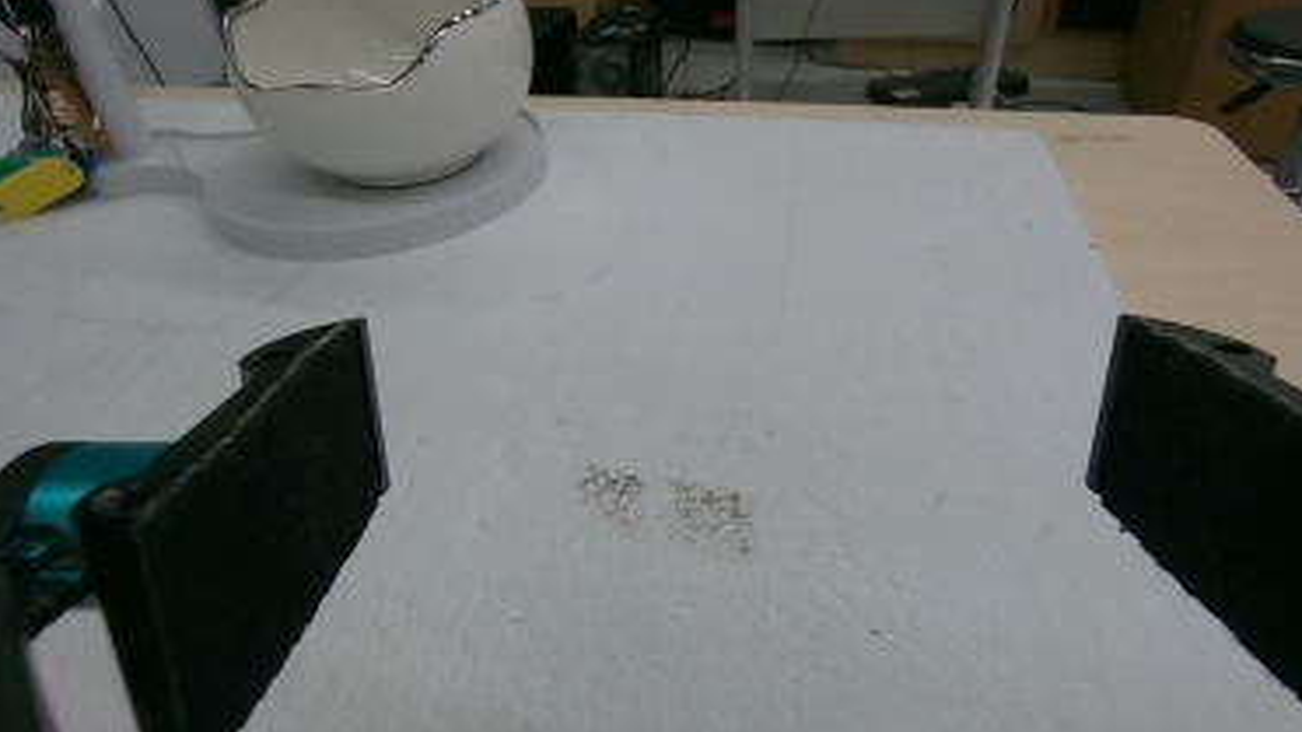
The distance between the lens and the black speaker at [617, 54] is 67.3 inches.
